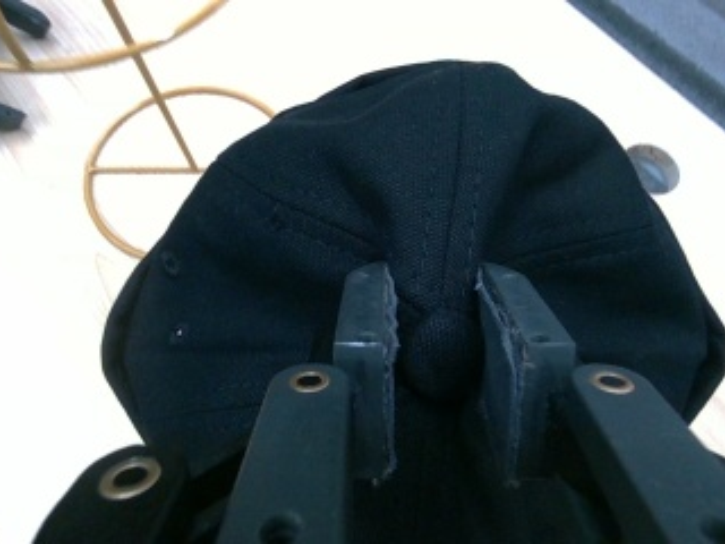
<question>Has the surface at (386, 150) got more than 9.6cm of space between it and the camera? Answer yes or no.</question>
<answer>Yes.</answer>
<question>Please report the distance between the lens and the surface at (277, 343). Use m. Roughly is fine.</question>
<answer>It's 0.13m away.</answer>
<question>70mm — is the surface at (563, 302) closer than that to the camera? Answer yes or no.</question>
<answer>No.</answer>
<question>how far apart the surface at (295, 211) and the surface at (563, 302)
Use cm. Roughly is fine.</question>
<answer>Looks like 8cm.</answer>
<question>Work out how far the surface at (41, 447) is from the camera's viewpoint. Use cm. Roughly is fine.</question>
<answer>The depth is 31cm.</answer>
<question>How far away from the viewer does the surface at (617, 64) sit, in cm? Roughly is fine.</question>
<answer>I'd estimate 43cm.</answer>
